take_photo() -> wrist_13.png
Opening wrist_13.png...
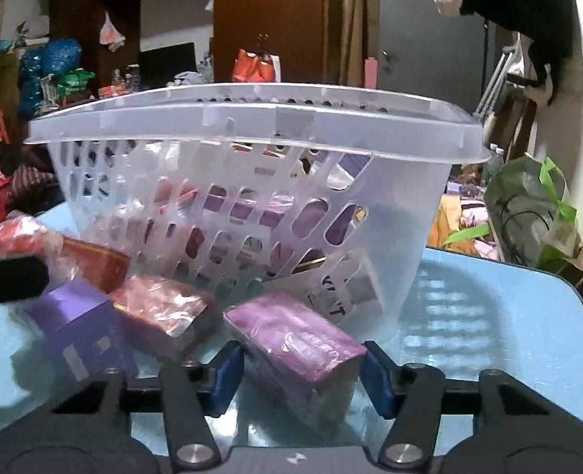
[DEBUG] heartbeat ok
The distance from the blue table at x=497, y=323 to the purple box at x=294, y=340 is 165 millimetres.
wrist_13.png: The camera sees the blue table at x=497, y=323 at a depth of 210 millimetres.
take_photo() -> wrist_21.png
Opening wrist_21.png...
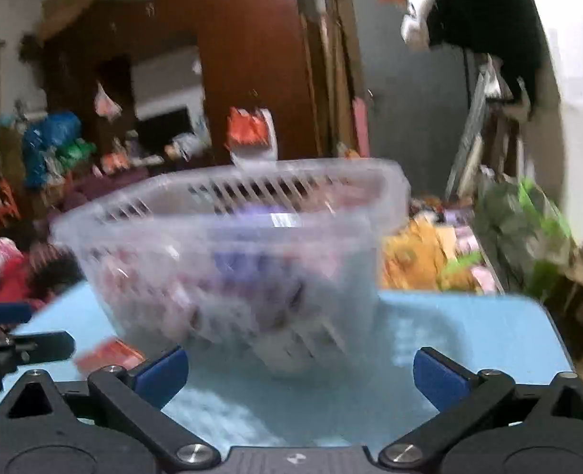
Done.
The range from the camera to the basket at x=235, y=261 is 195 millimetres.
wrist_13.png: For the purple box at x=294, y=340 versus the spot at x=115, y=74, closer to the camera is the purple box at x=294, y=340.
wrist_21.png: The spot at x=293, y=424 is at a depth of 207 millimetres.
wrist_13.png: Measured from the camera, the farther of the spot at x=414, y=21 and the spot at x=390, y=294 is the spot at x=414, y=21.
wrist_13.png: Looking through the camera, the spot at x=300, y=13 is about 1974 millimetres away.
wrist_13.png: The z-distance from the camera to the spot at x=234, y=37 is 2168 millimetres.
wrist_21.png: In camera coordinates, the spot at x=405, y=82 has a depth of 2320 millimetres.
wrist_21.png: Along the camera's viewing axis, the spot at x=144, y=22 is 2344 millimetres out.
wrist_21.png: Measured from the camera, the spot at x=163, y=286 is 226 millimetres away.
